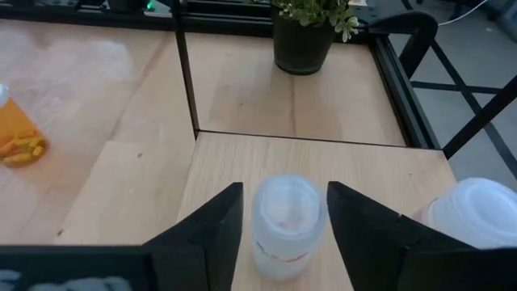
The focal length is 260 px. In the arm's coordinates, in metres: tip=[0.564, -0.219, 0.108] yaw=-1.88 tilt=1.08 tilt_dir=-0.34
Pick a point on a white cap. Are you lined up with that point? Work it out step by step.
White cap: pixel (4, 90)
Where the gripper would land if it went straight down: (282, 200)
Error right in the image ≈ -0.206 m
Error up in the image ≈ 0.106 m
Image right, in the arm's axes = (cos(yaw), sin(yaw)) = (cos(-1.88), sin(-1.88)) = (-0.304, -0.953)
Image up, in the arm's axes = (-sin(yaw), cos(yaw)) = (0.953, -0.304)
Move = error right · image right + error up · image up = -0.206 · (-0.304, -0.953) + 0.106 · (0.953, -0.304) = (0.164, 0.164) m
Target = tip + move = (0.564, -0.219) + (0.164, 0.164) = (0.728, -0.055) m
Length of the move = √(0.164² + 0.164²) = 0.232 m
Lined up (within 0.02 m)? 0.232 ≥ 0.02, so no
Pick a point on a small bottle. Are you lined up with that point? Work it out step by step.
Small bottle: pixel (24, 145)
Where the gripper would land if it went straight down: (282, 200)
Error right in the image ≈ -0.216 m
Error up in the image ≈ 0.094 m
Image right, in the arm's axes = (cos(yaw), sin(yaw)) = (cos(-1.88), sin(-1.88)) = (-0.304, -0.953)
Image up, in the arm's axes = (-sin(yaw), cos(yaw)) = (0.953, -0.304)
Move = error right · image right + error up · image up = -0.216 · (-0.304, -0.953) + 0.094 · (0.953, -0.304) = (0.155, 0.177) m
Target = tip + move = (0.564, -0.219) + (0.155, 0.177) = (0.719, -0.042) m
Length of the move = √(0.155² + 0.177²) = 0.235 m
Lined up (within 0.02 m)? 0.235 ≥ 0.02, so no
